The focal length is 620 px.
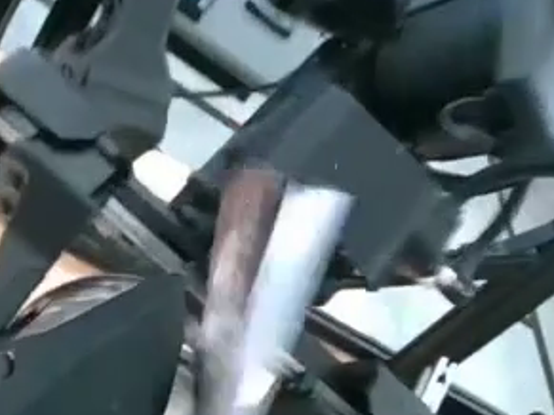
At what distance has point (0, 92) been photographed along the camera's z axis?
0.594 ft

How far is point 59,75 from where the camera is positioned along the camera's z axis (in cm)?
19.2

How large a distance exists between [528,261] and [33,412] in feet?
1.581

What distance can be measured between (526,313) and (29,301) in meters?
0.430

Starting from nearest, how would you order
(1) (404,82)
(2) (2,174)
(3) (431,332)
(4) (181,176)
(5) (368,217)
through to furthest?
(5) (368,217) → (2) (2,174) → (1) (404,82) → (3) (431,332) → (4) (181,176)

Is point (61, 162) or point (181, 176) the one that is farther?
point (181, 176)

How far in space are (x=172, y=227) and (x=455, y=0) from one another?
119mm

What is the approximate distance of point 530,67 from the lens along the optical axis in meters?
0.172

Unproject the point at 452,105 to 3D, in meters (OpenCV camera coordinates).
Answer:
(0.058, -0.033, 0.197)

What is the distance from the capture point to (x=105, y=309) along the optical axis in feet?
0.311

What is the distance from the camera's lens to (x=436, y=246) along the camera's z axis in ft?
0.560

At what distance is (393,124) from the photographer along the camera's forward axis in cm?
21.8

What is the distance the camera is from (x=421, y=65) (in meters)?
0.205

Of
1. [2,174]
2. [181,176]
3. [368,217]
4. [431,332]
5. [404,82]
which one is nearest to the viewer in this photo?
[368,217]

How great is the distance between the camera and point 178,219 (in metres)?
0.203

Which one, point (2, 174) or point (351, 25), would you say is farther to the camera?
point (351, 25)

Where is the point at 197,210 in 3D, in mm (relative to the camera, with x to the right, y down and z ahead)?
(-26, 1, 206)

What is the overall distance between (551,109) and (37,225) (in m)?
0.151

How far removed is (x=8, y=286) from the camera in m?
0.181

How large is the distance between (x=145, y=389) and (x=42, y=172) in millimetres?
103

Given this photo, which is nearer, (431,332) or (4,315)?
(4,315)

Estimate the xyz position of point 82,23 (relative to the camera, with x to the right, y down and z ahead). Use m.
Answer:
(-0.246, -0.235, 0.806)

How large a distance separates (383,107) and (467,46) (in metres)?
0.040
